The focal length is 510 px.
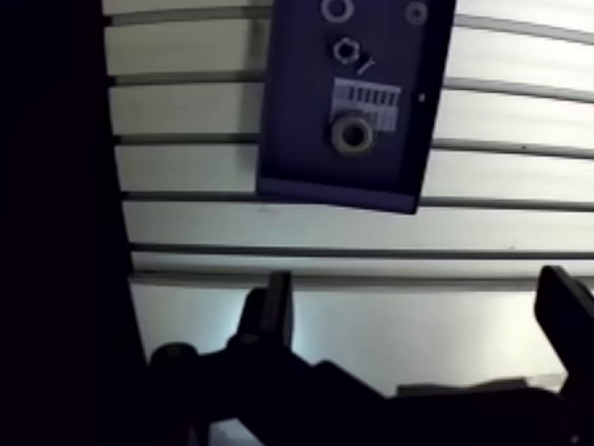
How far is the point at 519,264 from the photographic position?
1.423 ft

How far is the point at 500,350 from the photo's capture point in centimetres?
46.6

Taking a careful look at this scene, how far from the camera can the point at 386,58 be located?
1.177 feet

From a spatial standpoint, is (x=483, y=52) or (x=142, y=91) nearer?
(x=483, y=52)

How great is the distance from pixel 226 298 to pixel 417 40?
270 millimetres

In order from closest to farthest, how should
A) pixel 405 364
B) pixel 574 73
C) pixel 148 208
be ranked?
pixel 574 73 → pixel 148 208 → pixel 405 364

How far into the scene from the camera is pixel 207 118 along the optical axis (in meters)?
0.393

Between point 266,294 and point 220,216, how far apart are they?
0.940 ft

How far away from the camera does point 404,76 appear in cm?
36.4

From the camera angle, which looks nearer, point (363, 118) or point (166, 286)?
point (363, 118)

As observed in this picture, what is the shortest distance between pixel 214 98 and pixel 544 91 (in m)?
0.267

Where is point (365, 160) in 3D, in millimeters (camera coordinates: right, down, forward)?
(54, -49, 393)

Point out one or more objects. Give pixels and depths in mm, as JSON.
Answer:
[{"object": "nut", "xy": [347, 48], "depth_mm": 354}, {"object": "label", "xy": [369, 99], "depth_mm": 373}, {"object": "table", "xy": [498, 221], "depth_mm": 417}, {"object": "tray", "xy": [299, 117], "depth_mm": 383}]

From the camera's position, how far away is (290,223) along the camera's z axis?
427 millimetres

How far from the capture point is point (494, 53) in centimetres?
35.6

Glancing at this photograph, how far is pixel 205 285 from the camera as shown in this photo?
0.446 metres

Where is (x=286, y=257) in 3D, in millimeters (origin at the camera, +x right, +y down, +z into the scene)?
(-9, 30, 444)

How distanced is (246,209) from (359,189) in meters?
0.100
